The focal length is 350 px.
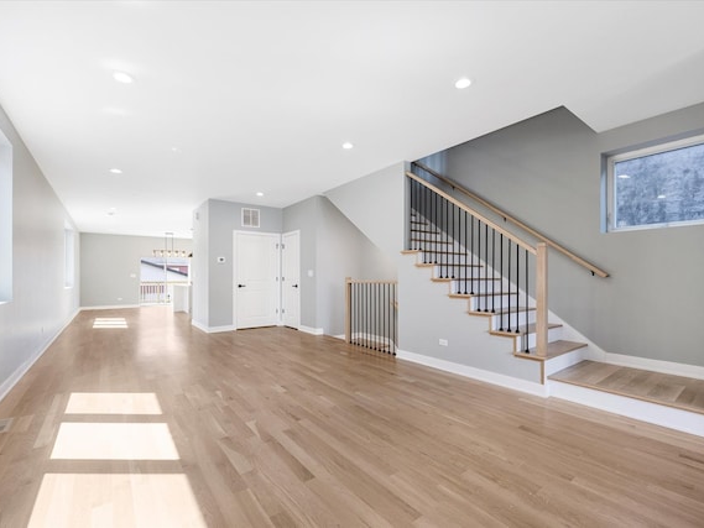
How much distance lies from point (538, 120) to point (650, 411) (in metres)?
3.39

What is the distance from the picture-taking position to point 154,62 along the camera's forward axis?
245cm

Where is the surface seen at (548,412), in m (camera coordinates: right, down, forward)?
(1.64, 1.24, 2.90)

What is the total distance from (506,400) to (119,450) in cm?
308

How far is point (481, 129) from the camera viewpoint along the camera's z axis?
365cm

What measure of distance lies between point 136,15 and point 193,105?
110cm

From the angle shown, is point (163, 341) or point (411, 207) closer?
point (411, 207)

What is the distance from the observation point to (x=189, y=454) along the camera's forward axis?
2.23 metres

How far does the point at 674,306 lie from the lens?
11.0 ft

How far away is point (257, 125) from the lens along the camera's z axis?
353 centimetres

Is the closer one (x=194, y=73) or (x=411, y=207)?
(x=194, y=73)

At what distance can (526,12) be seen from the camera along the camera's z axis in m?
2.02

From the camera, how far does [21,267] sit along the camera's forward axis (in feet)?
12.9

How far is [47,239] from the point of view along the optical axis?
560cm

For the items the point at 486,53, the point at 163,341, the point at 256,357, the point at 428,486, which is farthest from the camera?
the point at 163,341

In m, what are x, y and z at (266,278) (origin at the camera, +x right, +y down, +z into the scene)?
(-1.86, 0.32, 7.52)

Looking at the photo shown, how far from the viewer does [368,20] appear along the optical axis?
208 cm

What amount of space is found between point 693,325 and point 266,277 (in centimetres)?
661

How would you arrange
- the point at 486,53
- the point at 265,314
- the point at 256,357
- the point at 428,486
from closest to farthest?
the point at 428,486, the point at 486,53, the point at 256,357, the point at 265,314

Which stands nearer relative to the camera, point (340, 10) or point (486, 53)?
point (340, 10)

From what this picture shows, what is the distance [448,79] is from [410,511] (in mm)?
2892

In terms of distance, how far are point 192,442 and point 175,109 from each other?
2.79m

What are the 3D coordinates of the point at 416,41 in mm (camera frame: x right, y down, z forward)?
(420, -1458, 2272)
